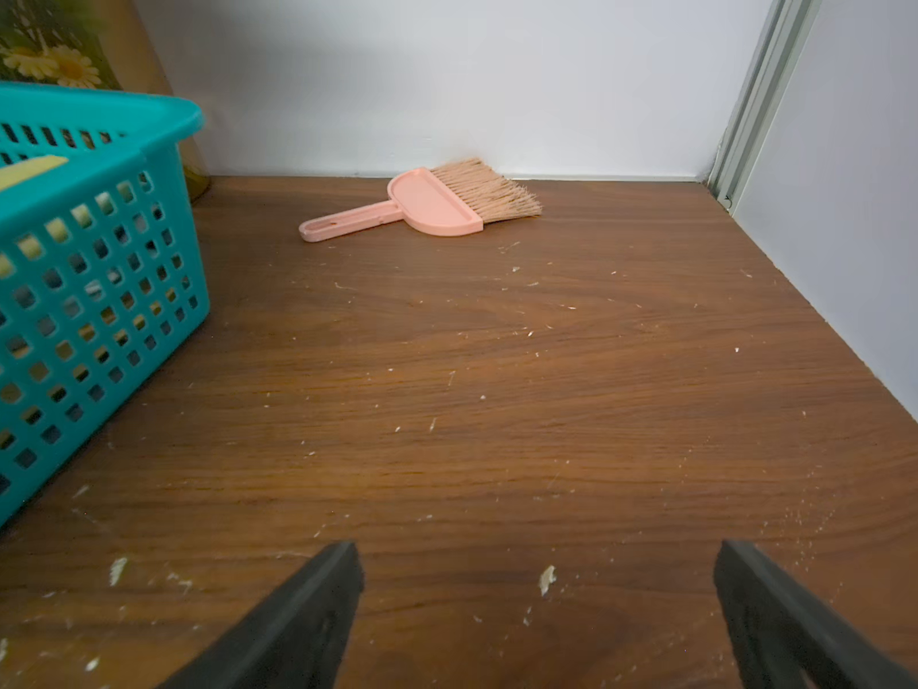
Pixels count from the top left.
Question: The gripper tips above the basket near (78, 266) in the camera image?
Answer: no

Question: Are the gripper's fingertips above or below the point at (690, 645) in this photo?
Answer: above

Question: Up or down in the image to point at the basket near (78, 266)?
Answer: up

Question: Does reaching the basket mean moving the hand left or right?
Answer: left

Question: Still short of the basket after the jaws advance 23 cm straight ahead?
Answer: no

